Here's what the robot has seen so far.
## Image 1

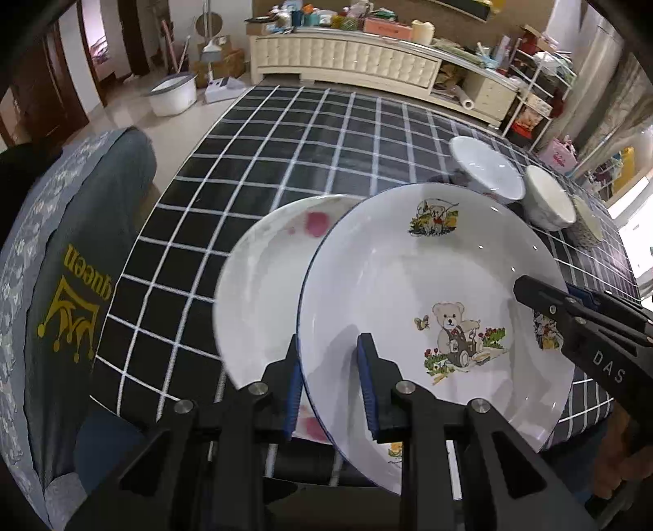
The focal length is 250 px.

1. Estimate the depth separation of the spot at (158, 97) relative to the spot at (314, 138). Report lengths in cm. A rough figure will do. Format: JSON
{"result_cm": 58}
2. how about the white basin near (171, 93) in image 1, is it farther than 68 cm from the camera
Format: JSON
{"result": true}
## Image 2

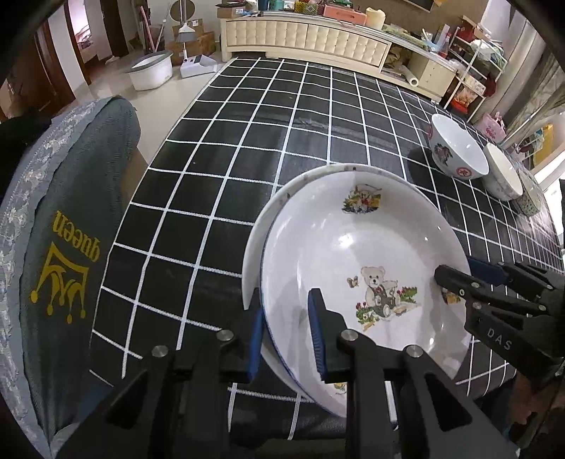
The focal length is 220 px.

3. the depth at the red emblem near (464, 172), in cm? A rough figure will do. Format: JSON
{"result_cm": 20}
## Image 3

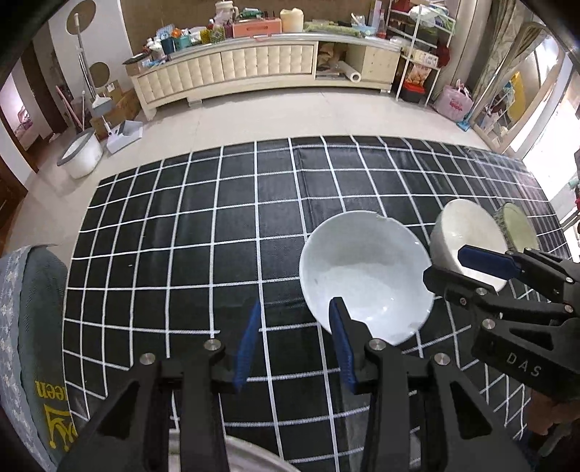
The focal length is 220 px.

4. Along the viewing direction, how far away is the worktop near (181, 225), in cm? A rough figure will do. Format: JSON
{"result_cm": 24}
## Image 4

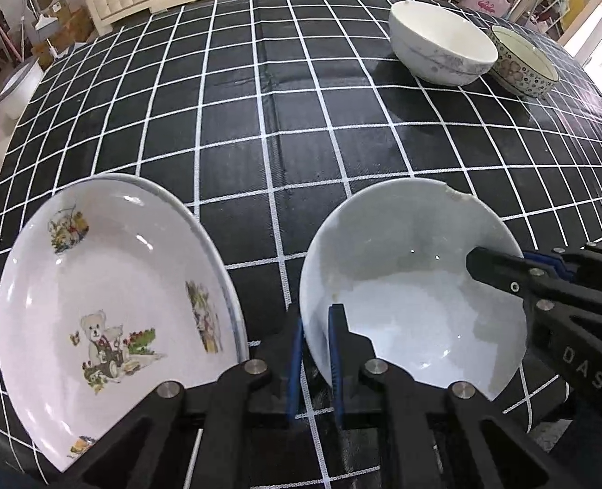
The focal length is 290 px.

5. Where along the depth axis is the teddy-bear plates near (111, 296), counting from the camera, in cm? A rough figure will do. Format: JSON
{"result_cm": 13}
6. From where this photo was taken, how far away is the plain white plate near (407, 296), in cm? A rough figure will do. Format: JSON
{"result_cm": 14}
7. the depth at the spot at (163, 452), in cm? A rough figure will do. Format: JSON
{"result_cm": 5}
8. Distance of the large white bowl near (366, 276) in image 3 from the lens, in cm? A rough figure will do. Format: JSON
{"result_cm": 20}
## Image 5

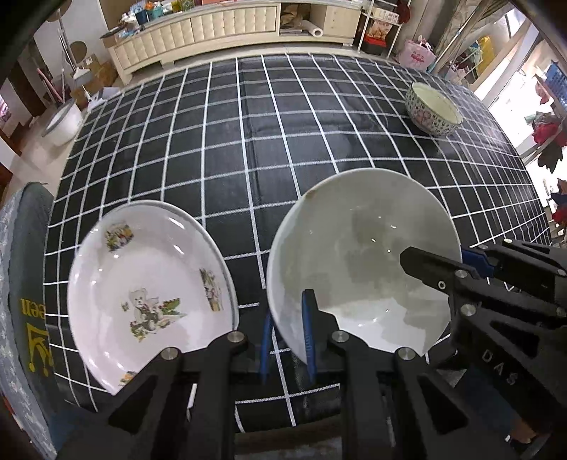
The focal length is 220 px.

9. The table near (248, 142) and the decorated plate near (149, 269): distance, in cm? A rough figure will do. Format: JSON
{"result_cm": 18}
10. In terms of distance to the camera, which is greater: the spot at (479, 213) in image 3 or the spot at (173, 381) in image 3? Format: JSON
{"result": "spot at (479, 213) in image 3"}
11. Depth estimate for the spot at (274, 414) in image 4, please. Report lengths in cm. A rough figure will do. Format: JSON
{"result_cm": 6}
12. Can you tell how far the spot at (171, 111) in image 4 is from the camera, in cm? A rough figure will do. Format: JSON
{"result_cm": 21}
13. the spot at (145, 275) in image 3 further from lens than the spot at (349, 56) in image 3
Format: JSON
{"result": false}
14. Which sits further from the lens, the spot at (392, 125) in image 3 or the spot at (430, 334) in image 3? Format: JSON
{"result": "spot at (392, 125) in image 3"}
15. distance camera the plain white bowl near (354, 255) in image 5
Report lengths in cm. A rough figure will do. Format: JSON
{"result_cm": 14}
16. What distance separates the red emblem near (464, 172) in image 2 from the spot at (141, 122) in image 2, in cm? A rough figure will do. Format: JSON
{"result_cm": 130}
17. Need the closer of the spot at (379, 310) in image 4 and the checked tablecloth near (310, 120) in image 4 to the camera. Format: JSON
{"result": "spot at (379, 310) in image 4"}
